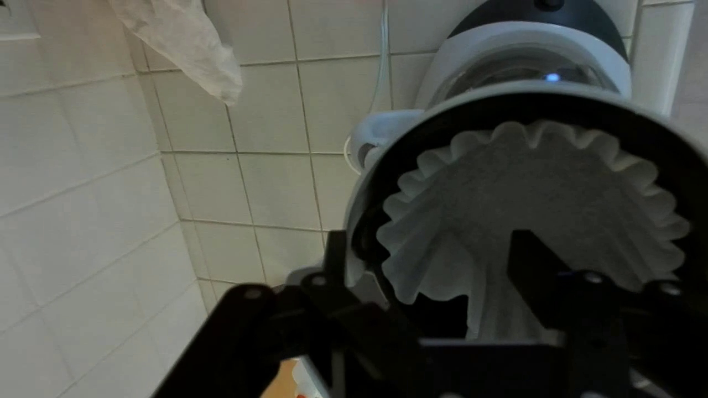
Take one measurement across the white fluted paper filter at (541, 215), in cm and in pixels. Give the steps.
Real size ≈ 12.3 cm
Edge pixels: (392, 283), (654, 165)
Apparent size = sqrt((654 - 392)^2 + (283 - 165)^2) = 287 px
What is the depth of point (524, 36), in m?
0.344
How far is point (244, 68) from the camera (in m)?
0.495
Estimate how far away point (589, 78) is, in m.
0.338
